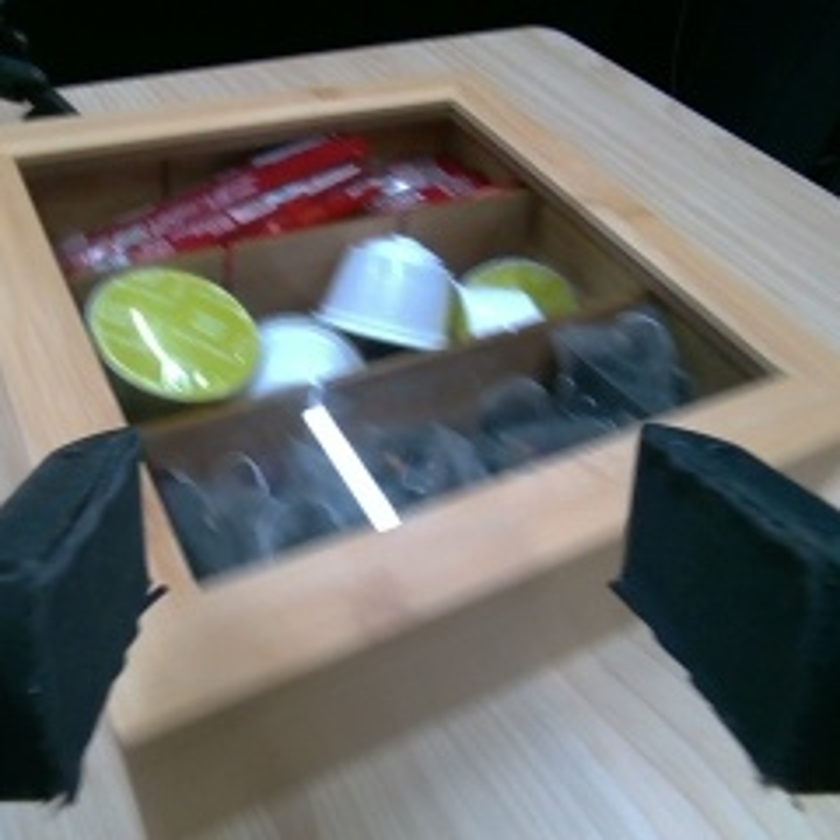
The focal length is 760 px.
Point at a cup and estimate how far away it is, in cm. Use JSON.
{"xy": [390, 292], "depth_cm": 25.8}
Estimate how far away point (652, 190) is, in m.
0.47
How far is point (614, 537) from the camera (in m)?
0.18
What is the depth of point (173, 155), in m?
0.30
